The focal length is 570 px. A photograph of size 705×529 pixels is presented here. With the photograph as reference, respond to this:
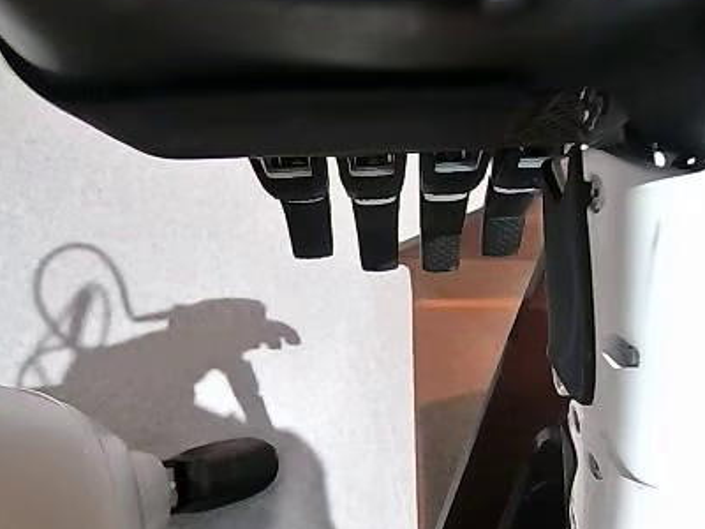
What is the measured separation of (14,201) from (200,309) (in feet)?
0.69

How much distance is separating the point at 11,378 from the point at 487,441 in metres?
0.46

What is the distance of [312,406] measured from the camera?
637mm

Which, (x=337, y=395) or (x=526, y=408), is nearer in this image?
(x=526, y=408)

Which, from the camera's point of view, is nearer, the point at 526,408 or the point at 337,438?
the point at 526,408

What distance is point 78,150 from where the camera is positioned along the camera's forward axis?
0.65m

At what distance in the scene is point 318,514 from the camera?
60.4 centimetres

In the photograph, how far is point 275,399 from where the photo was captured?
2.063 ft

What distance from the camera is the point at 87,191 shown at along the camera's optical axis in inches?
25.27

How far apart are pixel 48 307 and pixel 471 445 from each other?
438 millimetres

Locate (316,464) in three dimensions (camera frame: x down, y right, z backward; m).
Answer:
(0.222, -0.040, -0.619)

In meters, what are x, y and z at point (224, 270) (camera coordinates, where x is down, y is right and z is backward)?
(0.009, -0.142, -0.656)

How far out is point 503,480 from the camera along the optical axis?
49.9 cm

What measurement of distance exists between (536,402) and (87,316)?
45.1 cm

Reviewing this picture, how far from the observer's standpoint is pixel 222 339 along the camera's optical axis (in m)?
0.63

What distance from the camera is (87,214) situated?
2.081 ft

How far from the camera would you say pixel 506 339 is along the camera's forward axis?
45.0 centimetres

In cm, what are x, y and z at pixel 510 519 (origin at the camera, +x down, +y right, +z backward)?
(20.1, 12.4, -42.6)

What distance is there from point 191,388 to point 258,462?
0.11 m

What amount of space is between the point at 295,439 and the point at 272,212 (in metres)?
0.27

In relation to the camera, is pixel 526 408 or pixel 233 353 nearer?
pixel 526 408
